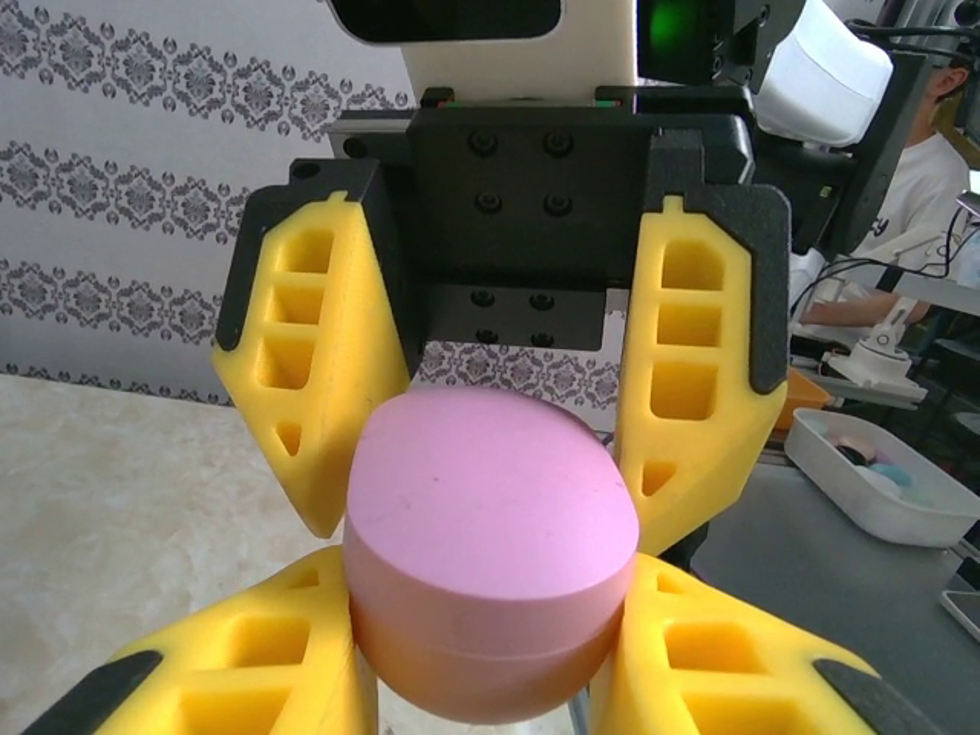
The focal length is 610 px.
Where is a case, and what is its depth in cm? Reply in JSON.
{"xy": [490, 536], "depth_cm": 7.2}
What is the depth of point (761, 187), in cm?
11.1
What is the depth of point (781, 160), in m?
0.41
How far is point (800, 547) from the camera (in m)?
0.69
